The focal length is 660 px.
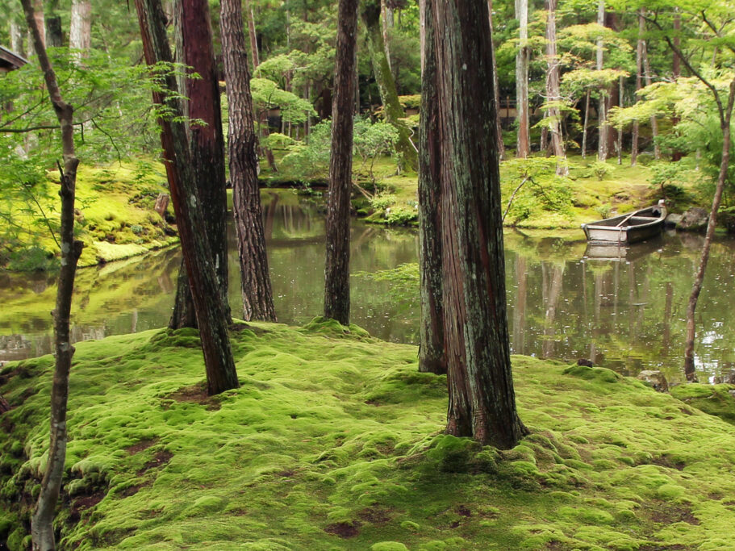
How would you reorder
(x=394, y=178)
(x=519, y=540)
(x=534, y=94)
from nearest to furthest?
(x=519, y=540)
(x=394, y=178)
(x=534, y=94)

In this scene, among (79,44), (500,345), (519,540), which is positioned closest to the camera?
(519,540)

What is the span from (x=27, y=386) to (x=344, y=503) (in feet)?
15.7

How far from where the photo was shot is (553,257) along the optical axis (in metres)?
20.0

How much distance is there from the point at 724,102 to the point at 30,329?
68.5ft

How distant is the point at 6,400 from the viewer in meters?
7.17

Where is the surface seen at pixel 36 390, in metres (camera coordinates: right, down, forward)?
(-3.63, 1.26, 7.19)

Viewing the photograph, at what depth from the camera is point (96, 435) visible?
5.67 meters

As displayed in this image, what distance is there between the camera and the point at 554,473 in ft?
14.6

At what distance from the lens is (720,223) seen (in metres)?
23.4

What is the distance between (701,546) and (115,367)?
610 cm

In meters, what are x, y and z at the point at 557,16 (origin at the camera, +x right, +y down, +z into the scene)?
(7.39, -10.10, 25.76)

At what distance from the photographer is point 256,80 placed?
2899cm

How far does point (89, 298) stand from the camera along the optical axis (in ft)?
50.8

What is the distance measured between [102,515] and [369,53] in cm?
2661

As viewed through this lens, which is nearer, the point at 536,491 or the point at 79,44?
the point at 536,491

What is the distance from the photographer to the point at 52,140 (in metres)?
4.49

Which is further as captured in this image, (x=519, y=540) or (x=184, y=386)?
(x=184, y=386)

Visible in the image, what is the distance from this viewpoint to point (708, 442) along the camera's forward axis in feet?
17.7

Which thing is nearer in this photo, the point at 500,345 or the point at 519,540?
the point at 519,540

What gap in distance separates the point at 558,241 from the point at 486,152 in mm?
19577

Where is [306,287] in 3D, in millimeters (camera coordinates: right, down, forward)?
(-1502, 300, 16331)

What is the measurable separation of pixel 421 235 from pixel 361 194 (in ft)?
75.9
